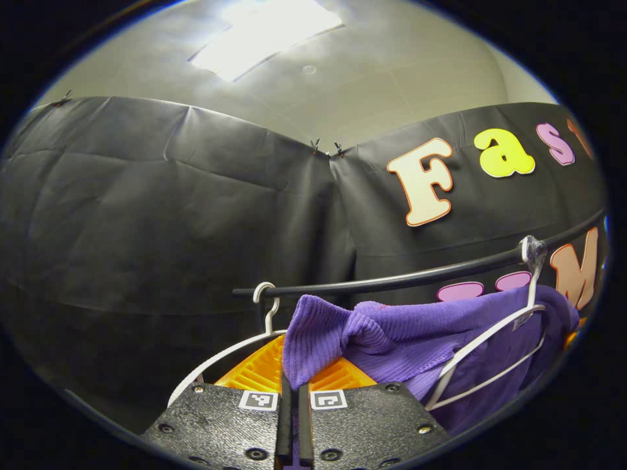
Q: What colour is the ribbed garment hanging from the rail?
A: Purple
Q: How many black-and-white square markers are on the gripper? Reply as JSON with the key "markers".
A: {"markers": 2}
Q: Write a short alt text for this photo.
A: A gripper reaches towards a garment on a hanger, with a black sheet and colourful cut-out letters behind it.
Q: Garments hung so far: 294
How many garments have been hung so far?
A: So far, 294 garments have been hung.
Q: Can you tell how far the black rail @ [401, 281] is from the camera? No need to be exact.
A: 8 in
